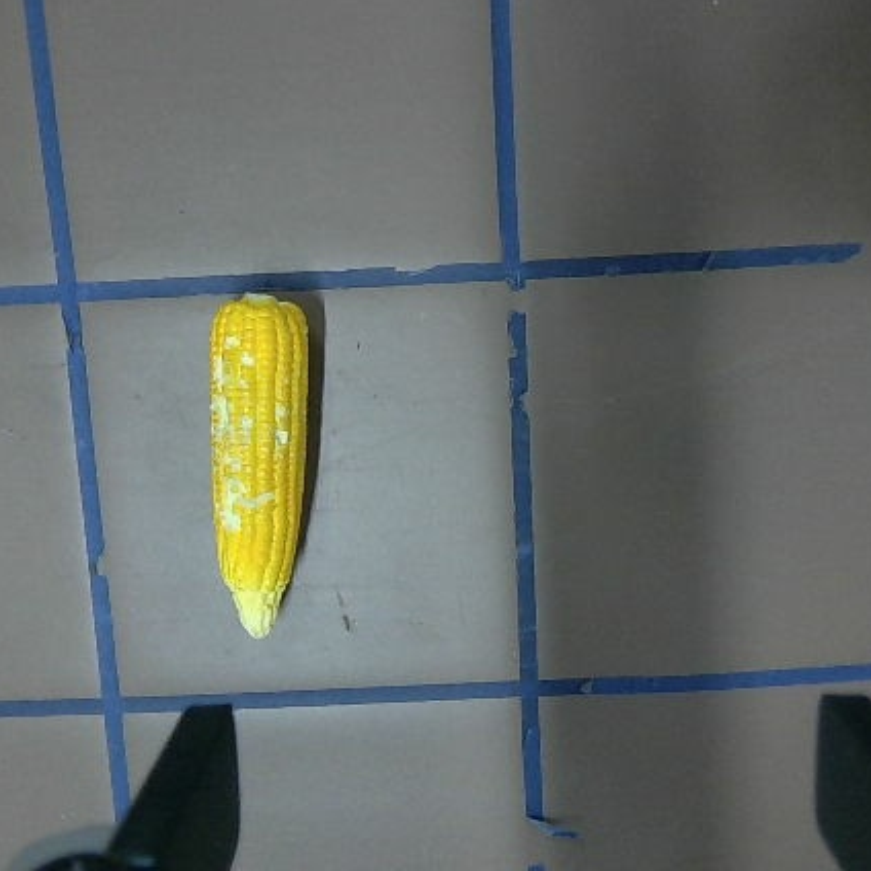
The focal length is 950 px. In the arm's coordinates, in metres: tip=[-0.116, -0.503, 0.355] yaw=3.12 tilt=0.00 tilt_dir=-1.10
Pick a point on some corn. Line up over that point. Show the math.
Corn: pixel (259, 331)
Going straight down, the gripper lands at: (473, 414)
Gap right in the picture ≈ -0.105 m
Gap up in the picture ≈ 0.050 m
Picture right, in the arm's axes = (cos(yaw), sin(yaw)) = (cos(3.12), sin(3.12)) = (-1.000, 0.022)
Picture up, in the arm's axes = (-sin(yaw), cos(yaw)) = (-0.022, -1.000)
Move = gap right · picture right + gap up · picture up = -0.105 · (-1.000, 0.022) + 0.050 · (-0.022, -1.000) = (0.104, -0.052) m
Target = tip + move = (-0.116, -0.503) + (0.104, -0.052) = (-0.012, -0.555) m
Distance to move = √(0.104² + (-0.052)²) = 0.116 m
Lined up already (within 0.02 m)? 0.116 ≥ 0.02, so no
